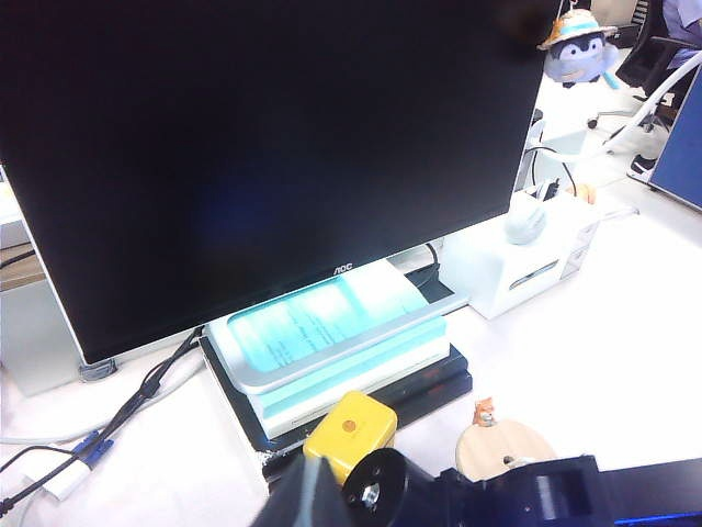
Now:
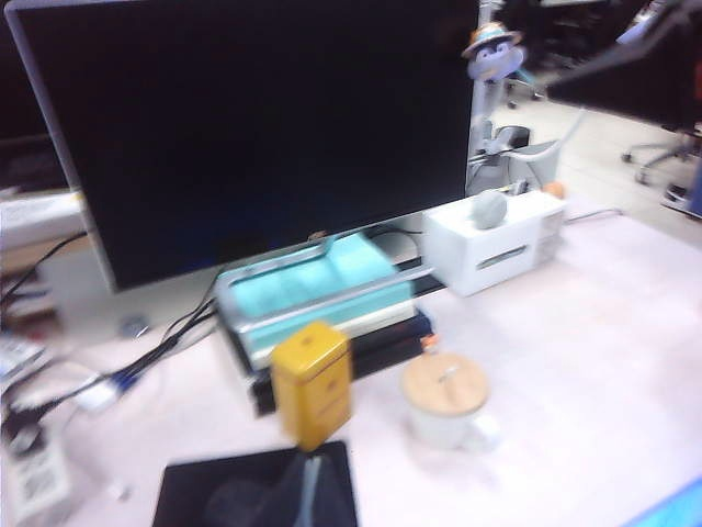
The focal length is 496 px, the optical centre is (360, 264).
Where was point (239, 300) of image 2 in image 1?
[242, 342]
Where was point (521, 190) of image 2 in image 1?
[550, 192]
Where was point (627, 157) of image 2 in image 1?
[594, 124]
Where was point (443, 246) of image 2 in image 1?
[474, 265]
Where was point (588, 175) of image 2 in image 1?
hidden
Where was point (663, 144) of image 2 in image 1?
[628, 111]
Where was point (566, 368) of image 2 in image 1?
[618, 415]
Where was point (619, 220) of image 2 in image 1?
[636, 220]
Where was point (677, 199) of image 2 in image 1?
[643, 171]
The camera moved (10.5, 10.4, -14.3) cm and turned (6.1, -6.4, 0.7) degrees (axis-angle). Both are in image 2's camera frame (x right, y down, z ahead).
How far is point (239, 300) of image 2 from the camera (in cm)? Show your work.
Match in image 1: (242, 342)
Lens distortion: small
Without the rotation = (242, 342) rotated by (-6.1, 6.4, -0.7) degrees = (299, 396)
Parallax in y = 396 - 300 = 96 px
Pixels from centre = 396 - 264 = 132 px
Depth = (focal length × move down - pixels from centre × move ahead) / parallax = (496 × 10.4 - 132 × (-14.3)) / 96 = (5158.4 - (-1887.6)) / 96 = 7046 / 96 = 73.4 cm
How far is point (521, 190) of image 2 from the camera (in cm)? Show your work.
Match in image 1: (550, 192)
Lens distortion: small
Without the rotation = (550, 192) rotated by (-6.1, 6.4, -0.7) degrees = (614, 240)
Parallax in x = 614 - 521 = 93 px
Pixels from centre = 614 - 360 = 254 px
Depth = (focal length × move right - pixels from centre × move ahead) / parallax = (496 × 10.5 - 254 × (-14.3)) / 93 = (5208 - (-3632.2)) / 93 = 8840.2 / 93 = 95.1 cm
